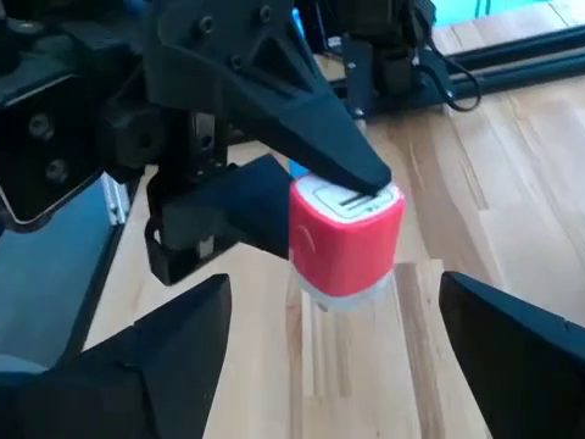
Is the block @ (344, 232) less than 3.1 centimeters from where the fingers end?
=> Yes.
